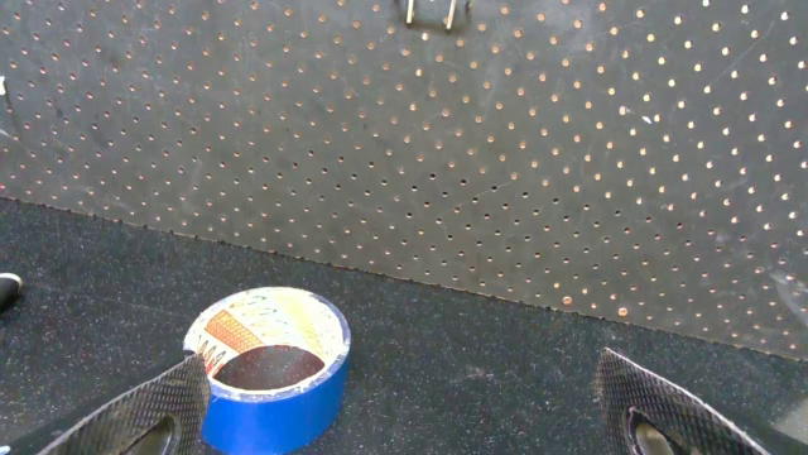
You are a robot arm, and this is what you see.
* **forward TCP travel left to the tape roll (cm):** 6.7
* **required lateral move for the tape roll:** left
* **Up/down (gripper camera) from the tool axis to the tape roll:** down
